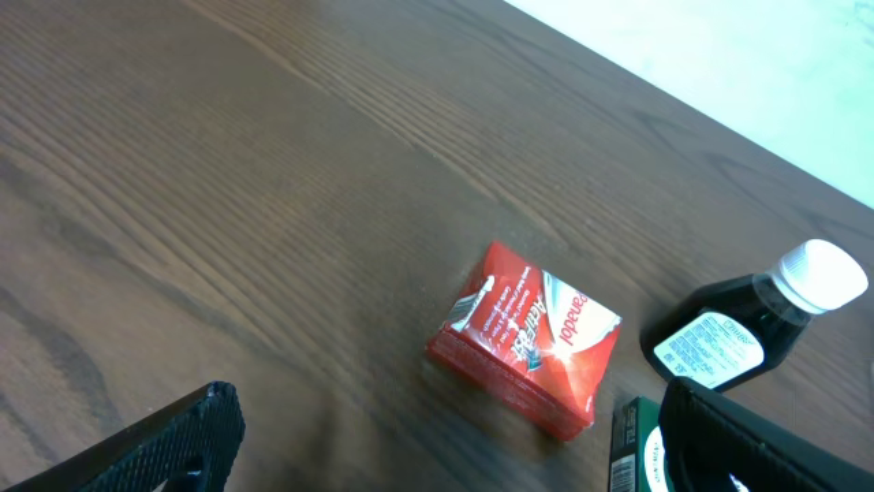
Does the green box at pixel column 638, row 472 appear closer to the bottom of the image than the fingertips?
Yes.

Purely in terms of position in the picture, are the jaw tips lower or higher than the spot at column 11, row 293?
Lower.

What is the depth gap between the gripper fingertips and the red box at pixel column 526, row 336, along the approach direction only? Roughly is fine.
0.11 m.

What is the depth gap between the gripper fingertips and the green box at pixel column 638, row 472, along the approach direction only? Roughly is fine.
0.07 m.

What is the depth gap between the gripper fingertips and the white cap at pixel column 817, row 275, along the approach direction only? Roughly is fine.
0.10 m.

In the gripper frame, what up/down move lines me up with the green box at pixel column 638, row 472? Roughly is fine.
Down by 0.11 m.

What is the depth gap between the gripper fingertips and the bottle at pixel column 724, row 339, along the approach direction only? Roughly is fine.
0.12 m.

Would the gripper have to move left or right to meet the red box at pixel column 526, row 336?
Right.

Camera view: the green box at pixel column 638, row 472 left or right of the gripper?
Right.

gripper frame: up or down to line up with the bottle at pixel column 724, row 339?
Down.

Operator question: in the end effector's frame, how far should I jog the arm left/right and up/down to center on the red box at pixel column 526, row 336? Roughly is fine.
Right by 0.04 m / down by 0.06 m.

